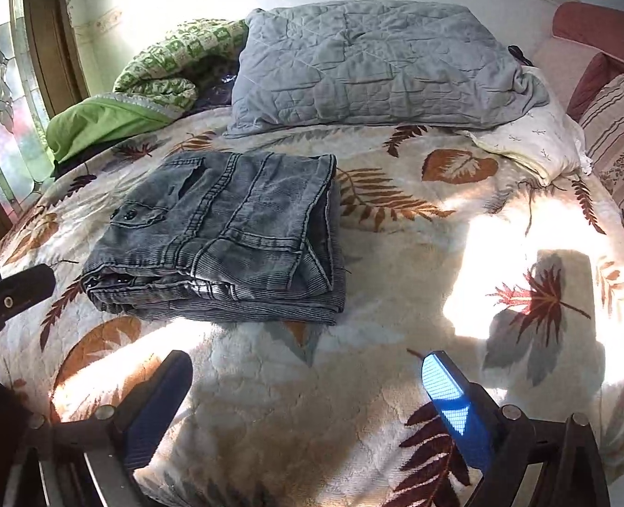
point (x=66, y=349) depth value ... 7.2 inches.
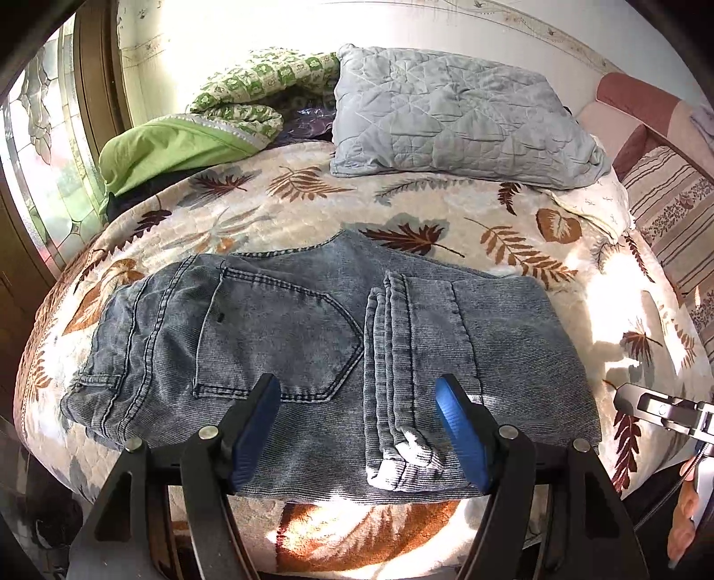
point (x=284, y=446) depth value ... 5.7 inches.
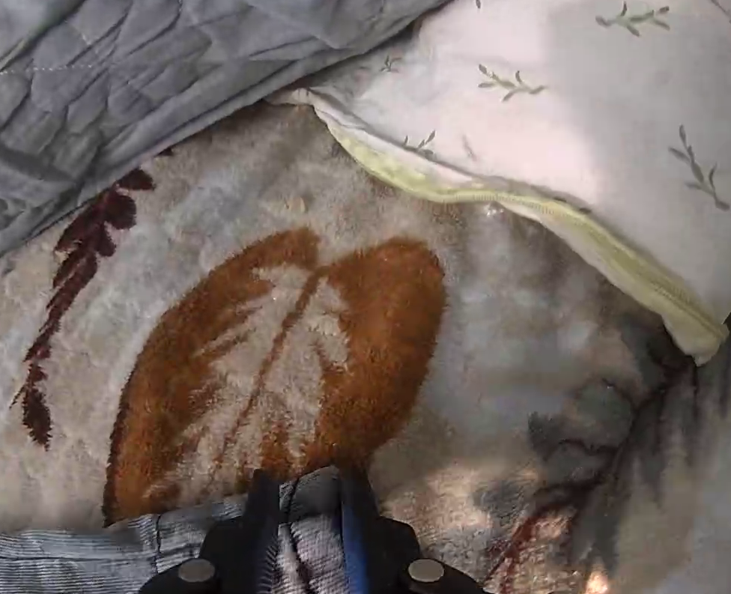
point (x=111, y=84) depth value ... 6.0 inches.
